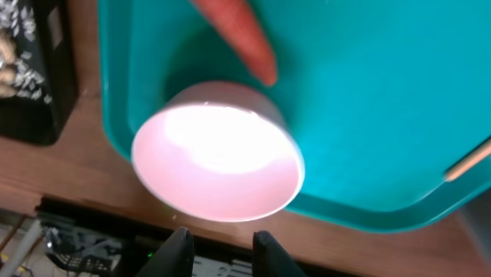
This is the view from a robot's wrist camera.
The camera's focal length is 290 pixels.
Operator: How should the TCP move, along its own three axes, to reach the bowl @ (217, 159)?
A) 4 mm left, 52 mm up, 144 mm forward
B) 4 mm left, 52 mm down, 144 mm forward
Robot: B
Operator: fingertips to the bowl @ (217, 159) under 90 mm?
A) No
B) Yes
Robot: A
